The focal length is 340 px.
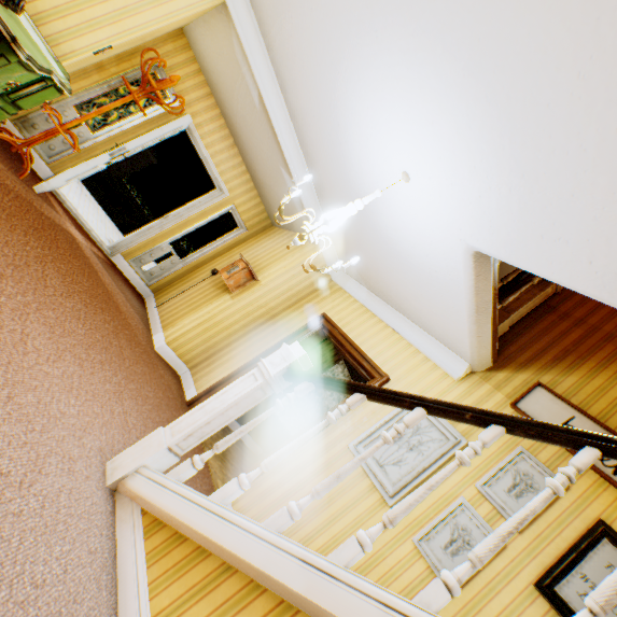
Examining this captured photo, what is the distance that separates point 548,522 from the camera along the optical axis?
2805 millimetres

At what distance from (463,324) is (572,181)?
1.97 metres

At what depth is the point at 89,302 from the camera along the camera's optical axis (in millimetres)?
3991

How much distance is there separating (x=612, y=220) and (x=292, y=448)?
2199mm

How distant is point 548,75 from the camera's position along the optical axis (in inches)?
63.3

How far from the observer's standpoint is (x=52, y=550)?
1743 millimetres

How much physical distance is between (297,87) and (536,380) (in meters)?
4.14

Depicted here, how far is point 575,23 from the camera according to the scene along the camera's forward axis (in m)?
1.41

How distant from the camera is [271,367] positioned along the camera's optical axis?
2.66m

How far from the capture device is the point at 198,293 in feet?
19.8

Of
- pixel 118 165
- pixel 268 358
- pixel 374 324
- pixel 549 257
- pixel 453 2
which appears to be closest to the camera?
pixel 453 2

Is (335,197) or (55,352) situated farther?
(335,197)

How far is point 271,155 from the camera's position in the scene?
5.34 m

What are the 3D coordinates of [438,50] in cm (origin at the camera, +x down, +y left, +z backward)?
(-158, -80, -204)

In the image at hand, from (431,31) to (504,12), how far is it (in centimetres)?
50

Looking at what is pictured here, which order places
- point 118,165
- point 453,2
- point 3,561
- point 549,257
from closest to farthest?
1. point 3,561
2. point 453,2
3. point 549,257
4. point 118,165

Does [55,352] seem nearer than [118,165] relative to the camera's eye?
Yes

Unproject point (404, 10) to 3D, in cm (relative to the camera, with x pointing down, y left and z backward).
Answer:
(-187, -60, -209)

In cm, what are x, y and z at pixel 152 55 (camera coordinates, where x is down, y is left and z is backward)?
(-363, 223, -491)

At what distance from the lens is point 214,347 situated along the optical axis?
18.7ft

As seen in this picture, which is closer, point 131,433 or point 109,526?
point 109,526

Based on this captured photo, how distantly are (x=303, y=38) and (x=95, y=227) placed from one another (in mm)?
4898

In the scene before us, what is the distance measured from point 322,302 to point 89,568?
4.41 metres
